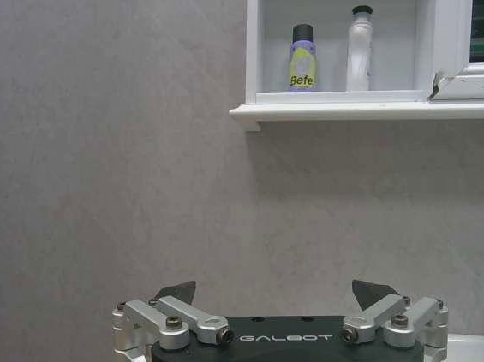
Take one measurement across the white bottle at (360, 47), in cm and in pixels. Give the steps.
Actual span ~ 3.7 cm
Edges: (348, 47), (371, 48)
Span in the image = sqrt((371 - 348)**2 + (48 - 47)**2) = 23 px
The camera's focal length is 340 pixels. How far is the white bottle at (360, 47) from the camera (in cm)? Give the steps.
Distance from the camera = focal length * actual span / span in the image = 340 * 3.7 / 23 = 54.7 cm
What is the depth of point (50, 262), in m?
0.707
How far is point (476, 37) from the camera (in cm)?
50.8
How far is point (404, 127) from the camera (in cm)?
59.2
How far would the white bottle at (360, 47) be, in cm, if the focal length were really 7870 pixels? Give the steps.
Distance from the camera = focal length * actual span / span in the image = 7870 * 3.7 / 23 = 1266.0 cm
